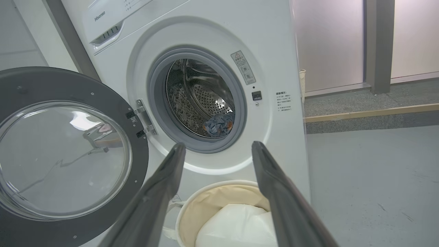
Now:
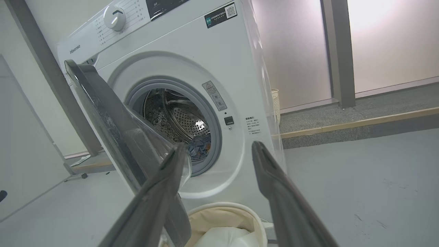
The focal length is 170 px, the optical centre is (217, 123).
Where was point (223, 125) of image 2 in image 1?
[249, 101]
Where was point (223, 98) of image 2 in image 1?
[253, 71]
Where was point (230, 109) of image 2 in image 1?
[259, 83]
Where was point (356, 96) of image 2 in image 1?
[391, 81]
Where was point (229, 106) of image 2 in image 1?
[258, 79]
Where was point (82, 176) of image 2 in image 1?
[104, 150]
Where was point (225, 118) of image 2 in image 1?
[253, 93]
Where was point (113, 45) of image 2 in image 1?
[138, 10]
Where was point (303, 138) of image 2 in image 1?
[328, 123]
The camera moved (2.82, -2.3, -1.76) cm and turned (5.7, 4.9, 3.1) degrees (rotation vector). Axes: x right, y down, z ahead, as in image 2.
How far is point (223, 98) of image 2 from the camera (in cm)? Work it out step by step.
In image 1: (253, 71)
Lens distortion: small
Without the rotation = (253, 71) rotated by (-5.7, -4.9, -3.1) degrees = (235, 88)
Parallax in x = 235 - 223 = 12 px
Pixels from centre = 235 - 217 = 18 px
Depth = (focal length * move right - pixels from centre * move ahead) / parallax = (170 * 2.82 - 18 * (-1.76)) / 12 = (479.4 - (-31.68)) / 12 = 511.08 / 12 = 42.6 cm
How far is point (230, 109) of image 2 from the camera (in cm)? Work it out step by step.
In image 1: (259, 83)
Lens distortion: small
Without the rotation = (259, 83) rotated by (-5.7, -4.9, -3.1) degrees = (242, 99)
Parallax in x = 242 - 230 = 12 px
Pixels from centre = 242 - 217 = 25 px
Depth = (focal length * move right - pixels from centre * move ahead) / parallax = (170 * 2.82 - 25 * (-1.76)) / 12 = (479.4 - (-44)) / 12 = 523.4 / 12 = 43.6 cm
